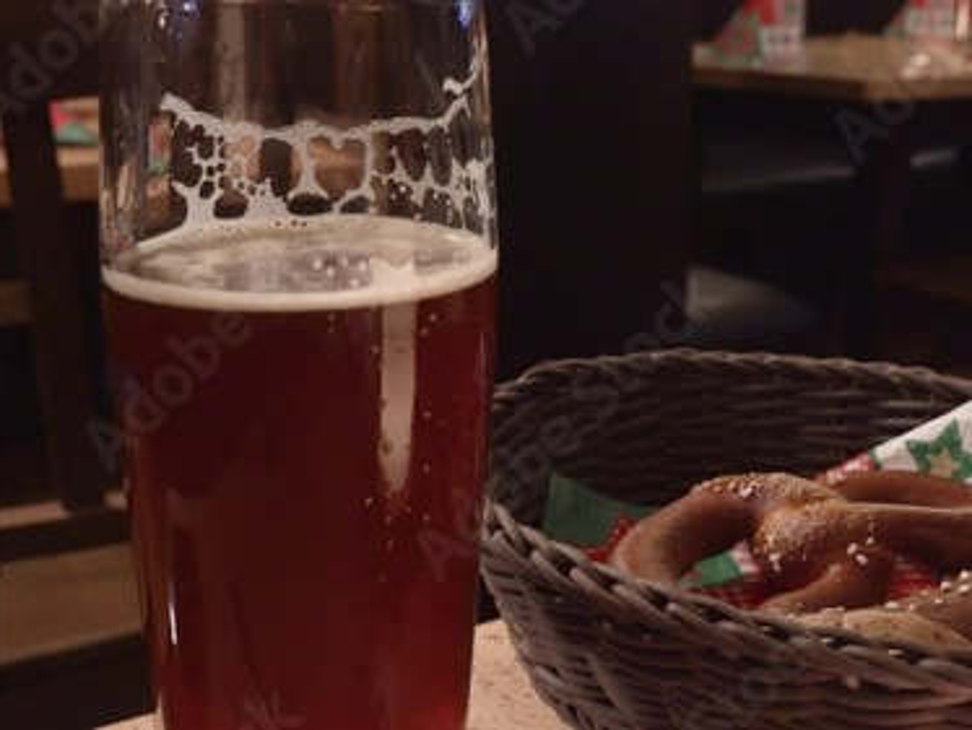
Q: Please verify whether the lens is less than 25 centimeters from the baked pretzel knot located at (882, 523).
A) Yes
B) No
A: B)
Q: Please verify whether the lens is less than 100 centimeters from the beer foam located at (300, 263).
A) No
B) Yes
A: B)
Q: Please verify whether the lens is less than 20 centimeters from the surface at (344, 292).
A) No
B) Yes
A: A)
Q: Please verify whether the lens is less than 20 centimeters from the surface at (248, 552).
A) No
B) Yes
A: A)
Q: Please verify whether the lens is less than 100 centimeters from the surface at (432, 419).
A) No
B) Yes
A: B)
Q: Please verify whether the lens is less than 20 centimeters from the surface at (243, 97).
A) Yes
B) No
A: B)
